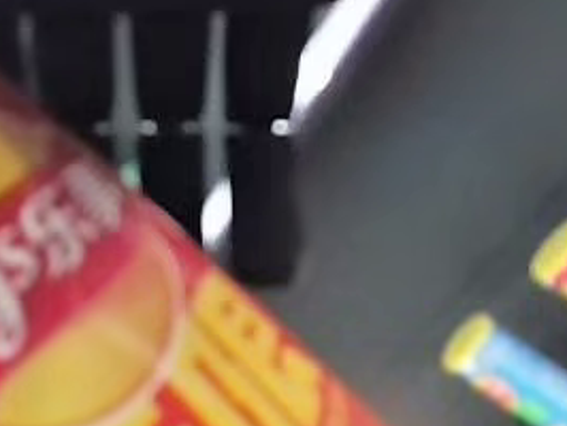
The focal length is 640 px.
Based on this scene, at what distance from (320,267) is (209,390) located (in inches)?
29.67

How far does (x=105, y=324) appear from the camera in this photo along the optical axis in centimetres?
7.6

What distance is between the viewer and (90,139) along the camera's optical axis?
104 mm

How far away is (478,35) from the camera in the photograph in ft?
2.328

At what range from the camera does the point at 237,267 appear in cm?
11.8

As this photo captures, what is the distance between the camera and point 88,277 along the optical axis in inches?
3.02

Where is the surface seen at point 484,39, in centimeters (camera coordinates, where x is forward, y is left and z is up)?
(71.0, -20.3, 18.2)

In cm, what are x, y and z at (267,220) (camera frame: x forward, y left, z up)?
(12.0, 0.3, -0.1)

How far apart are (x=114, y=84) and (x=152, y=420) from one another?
2.24 inches

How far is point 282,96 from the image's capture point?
117mm

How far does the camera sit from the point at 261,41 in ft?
0.346

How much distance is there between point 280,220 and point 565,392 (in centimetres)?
58.2

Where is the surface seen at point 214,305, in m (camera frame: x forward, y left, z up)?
(0.085, 0.009, -0.012)

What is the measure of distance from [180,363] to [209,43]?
2.18 inches

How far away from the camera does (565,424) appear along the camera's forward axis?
63.4 centimetres

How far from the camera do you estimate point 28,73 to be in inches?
3.73
